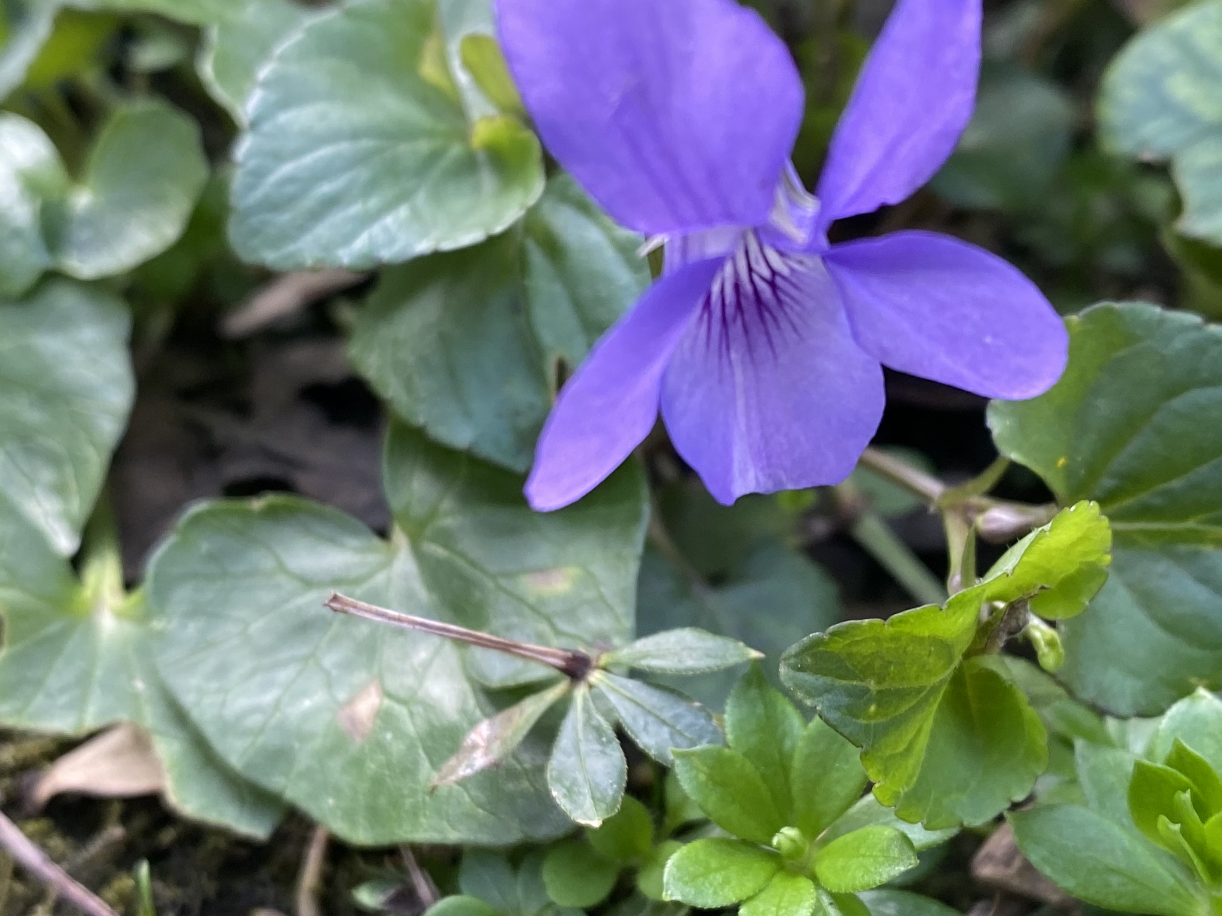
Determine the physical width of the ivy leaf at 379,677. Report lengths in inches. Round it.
1 inch
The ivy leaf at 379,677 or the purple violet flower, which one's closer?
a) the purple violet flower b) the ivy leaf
a
